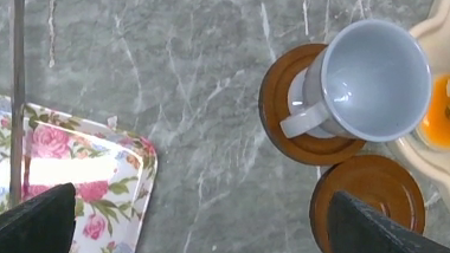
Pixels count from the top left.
Question: Let me check the distance from the mug at (364, 90) to the brown saucer at (308, 149). Answer in a sentence.
Answer: The real-world distance between the mug at (364, 90) and the brown saucer at (308, 149) is approximately 0.069 m.

Question: Estimate the camera's range to the mug. Answer in a sentence.
Answer: The camera sees the mug at a depth of 0.384 m.

Question: The mug width? Tell me briefly.
Answer: The mug is roughly 0.082 m across.

Question: Depth reading at the brown saucer at (308, 149)? Use a full sentence.
Answer: The camera's distance to the brown saucer at (308, 149) comes out to 0.408 m.

